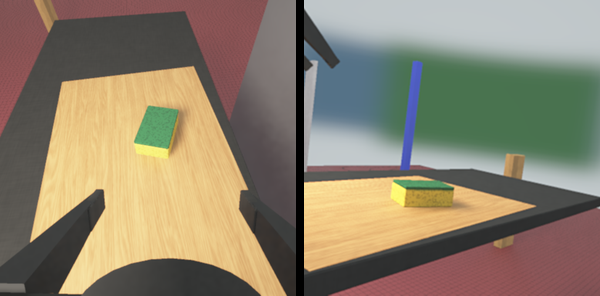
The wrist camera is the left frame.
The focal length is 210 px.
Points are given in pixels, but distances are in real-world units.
The vector from the spot at pixel (14, 62) to the spot at pixel (203, 232) has a length of 237 centimetres.
The sponge at (156, 132) lies at a distance from the spot at pixel (45, 156) of about 24 centimetres.
The depth of the sponge at (156, 132) is 41 centimetres.
Of the spot at pixel (117, 262) and the spot at pixel (14, 62), the one sitting further away is the spot at pixel (14, 62).
Seen from the camera, the spot at pixel (107, 146) lies at a depth of 45 centimetres.
